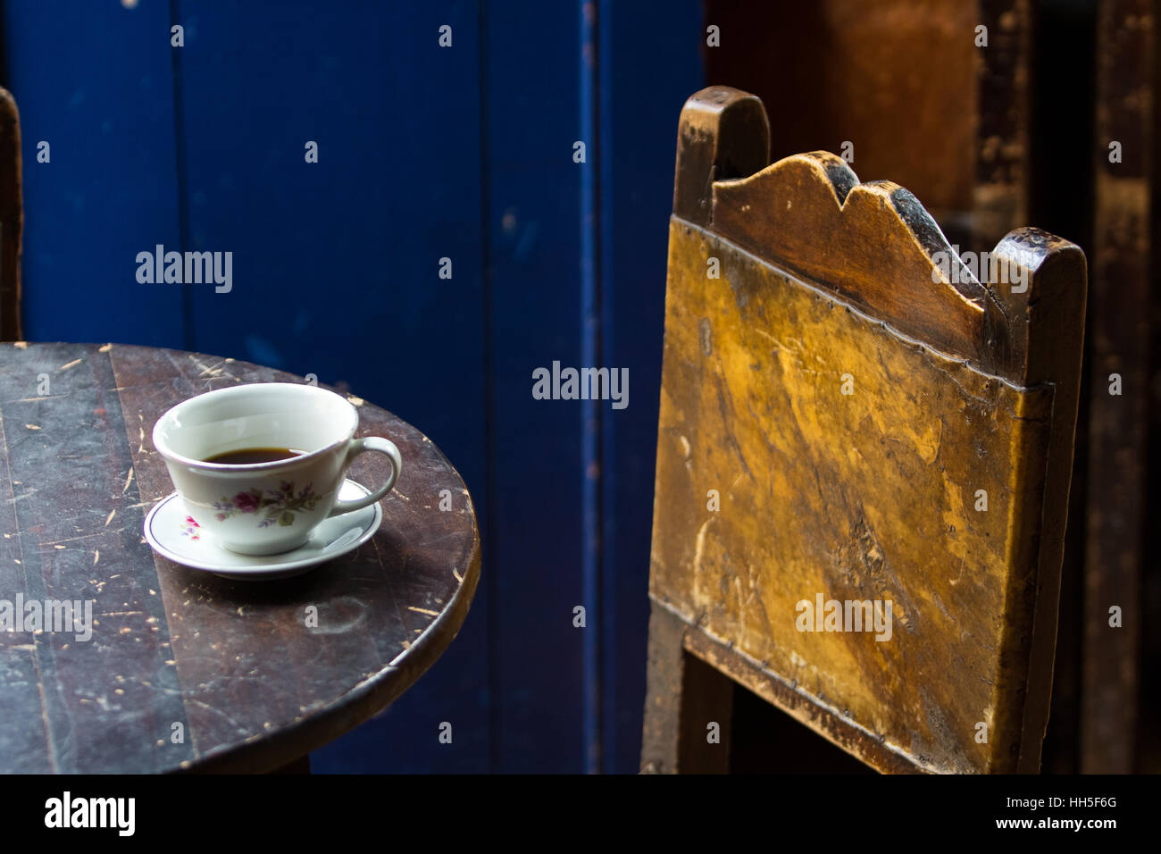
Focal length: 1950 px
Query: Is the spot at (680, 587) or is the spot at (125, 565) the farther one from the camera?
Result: the spot at (680, 587)
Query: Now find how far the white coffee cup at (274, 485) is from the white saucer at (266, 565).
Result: approximately 4.2 centimetres
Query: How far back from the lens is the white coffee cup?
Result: approximately 93.8 centimetres
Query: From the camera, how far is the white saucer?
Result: approximately 95.1 centimetres
